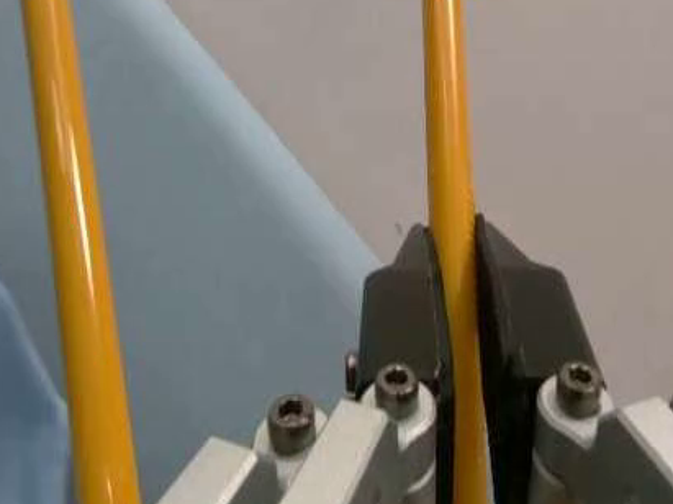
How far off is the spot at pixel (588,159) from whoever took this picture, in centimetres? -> 67.3 cm.
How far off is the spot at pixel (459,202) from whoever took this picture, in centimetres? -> 13.0 cm.
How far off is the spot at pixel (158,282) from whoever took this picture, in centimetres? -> 67.9 cm.
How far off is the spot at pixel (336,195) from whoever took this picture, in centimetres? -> 74.8 cm.
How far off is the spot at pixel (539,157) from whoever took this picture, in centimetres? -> 68.7 cm.
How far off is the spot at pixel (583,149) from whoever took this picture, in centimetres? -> 67.5 cm.
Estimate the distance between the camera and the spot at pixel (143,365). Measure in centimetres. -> Depth: 67.9 cm.
